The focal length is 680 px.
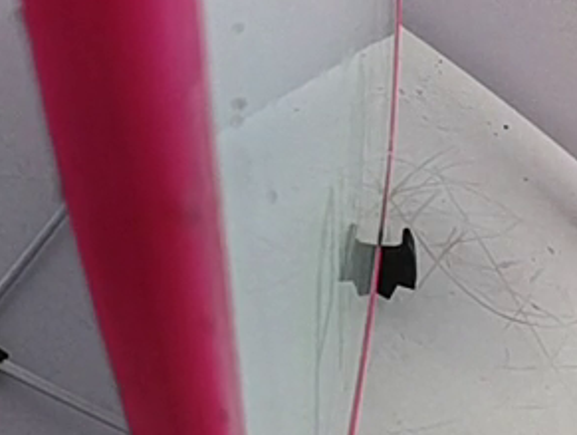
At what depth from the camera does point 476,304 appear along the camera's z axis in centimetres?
39.6

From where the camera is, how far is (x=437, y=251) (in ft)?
1.365

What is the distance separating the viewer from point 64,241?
0.279 meters

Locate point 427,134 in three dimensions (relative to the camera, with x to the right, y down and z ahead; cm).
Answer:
(11.1, -6.7, 53.1)

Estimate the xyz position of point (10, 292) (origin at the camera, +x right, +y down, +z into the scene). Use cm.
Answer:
(-10.8, 2.9, 24.7)

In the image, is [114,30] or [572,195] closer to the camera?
[114,30]

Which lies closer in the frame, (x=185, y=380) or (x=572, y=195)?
(x=185, y=380)

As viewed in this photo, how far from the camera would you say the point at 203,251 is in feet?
0.131

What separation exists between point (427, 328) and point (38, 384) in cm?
21.2

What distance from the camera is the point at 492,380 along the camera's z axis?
13.88 inches

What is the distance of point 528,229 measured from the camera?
0.503 metres

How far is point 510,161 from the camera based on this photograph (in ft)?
1.900

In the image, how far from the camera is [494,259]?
444mm

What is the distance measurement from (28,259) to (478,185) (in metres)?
0.359

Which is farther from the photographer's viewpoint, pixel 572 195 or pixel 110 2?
pixel 572 195

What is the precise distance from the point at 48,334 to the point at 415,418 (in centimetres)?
17.1

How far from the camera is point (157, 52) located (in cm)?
3.3

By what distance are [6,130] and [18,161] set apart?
0.023 m

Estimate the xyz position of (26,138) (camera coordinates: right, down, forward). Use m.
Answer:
(-0.128, -0.040, 0.314)

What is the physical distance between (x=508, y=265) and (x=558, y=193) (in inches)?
6.87

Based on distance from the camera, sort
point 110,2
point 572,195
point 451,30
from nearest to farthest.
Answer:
point 110,2, point 572,195, point 451,30

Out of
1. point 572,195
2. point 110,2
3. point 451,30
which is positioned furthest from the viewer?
point 451,30

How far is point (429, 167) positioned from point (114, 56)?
0.475m
